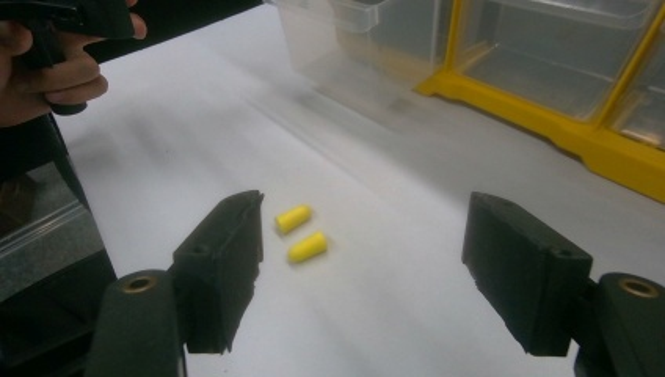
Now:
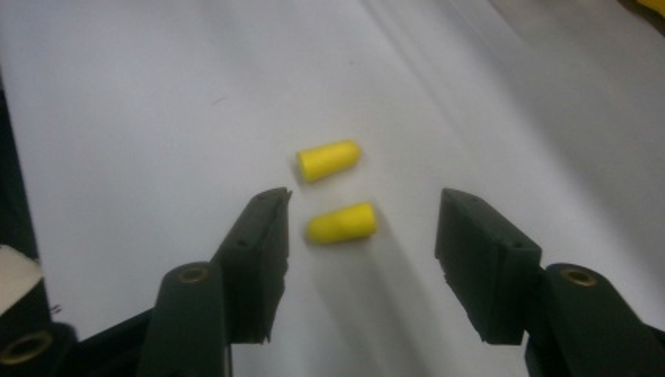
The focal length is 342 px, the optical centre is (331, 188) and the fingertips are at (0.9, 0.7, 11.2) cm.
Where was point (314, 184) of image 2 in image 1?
[288, 234]
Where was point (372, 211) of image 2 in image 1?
[323, 236]
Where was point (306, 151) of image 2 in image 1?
[279, 214]
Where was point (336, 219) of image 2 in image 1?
[301, 244]
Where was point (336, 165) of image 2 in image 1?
[298, 218]
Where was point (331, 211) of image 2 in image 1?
[300, 245]
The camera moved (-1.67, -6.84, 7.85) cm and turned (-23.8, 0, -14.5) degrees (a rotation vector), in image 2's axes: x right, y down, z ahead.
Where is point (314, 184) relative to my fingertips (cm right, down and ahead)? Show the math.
In image 1: (288, 234)
Lens distortion: small
With the camera's turn undone = (288, 234) rotated by (23.8, 0, 14.5) degrees = (294, 78)
Disparity in y = 78 - 184 = -106 px
Pixels from centre = 78 - 188 = -110 px
Depth = (focal length · move down - pixels from centre · move ahead) / disparity = (342 · (-6.84) - (-110) · 7.85) / (-106) = (-2339.28 - (-863.5)) / (-106) = -1475.78 / (-106) = 13.9 cm
Right of the camera = (x - centre x) · depth / focal length = (314 - 331) · 13.9 / 342 = -0.7 cm
Down from the camera = (y - centre y) · depth / focal length = (184 - 188) · 13.9 / 342 = -0.2 cm
Offset = (right, down, depth) - fingertips = (-0.7, -0.2, 13.9) - (0.9, 0.7, 11.2) = (-1.6, -0.9, 2.7) cm
Between the fingers? no
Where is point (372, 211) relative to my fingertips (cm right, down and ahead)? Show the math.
In image 1: (323, 236)
Lens distortion: small
With the camera's turn undone = (323, 236) rotated by (23.8, 0, 14.5) degrees = (329, 89)
Disparity in y = 89 - 211 = -122 px
Pixels from centre = 89 - 188 = -99 px
Depth = (focal length · move down - pixels from centre · move ahead) / disparity = (342 · (-6.84) - (-99) · 7.85) / (-122) = (-2339.28 - (-777.15)) / (-122) = -1562.13 / (-122) = 12.8 cm
Right of the camera = (x - centre x) · depth / focal length = (372 - 331) · 12.8 / 342 = 1.5 cm
Down from the camera = (y - centre y) · depth / focal length = (211 - 188) · 12.8 / 342 = 0.9 cm
Offset = (right, down, depth) - fingertips = (1.5, 0.9, 12.8) - (0.9, 0.7, 11.2) = (0.6, 0.2, 1.6) cm
Between the fingers? maybe
